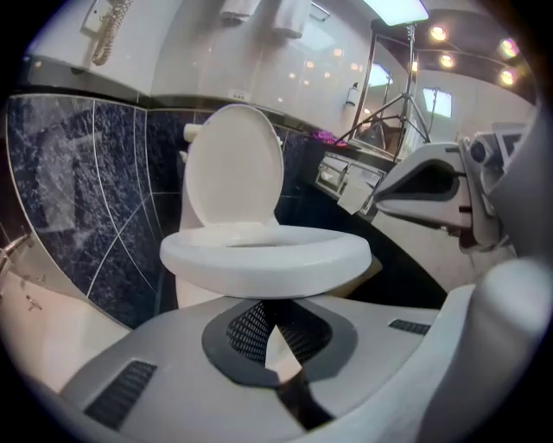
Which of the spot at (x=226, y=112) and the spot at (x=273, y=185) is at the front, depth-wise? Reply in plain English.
The spot at (x=226, y=112) and the spot at (x=273, y=185) differ in depth, and the closer of them is the spot at (x=226, y=112).
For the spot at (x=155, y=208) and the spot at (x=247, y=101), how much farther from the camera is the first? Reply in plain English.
Compared with the spot at (x=247, y=101), the spot at (x=155, y=208) is farther from the lens by 0.105 m.
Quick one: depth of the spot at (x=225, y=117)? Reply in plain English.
Seen from the camera, the spot at (x=225, y=117) lies at a depth of 0.353 m.
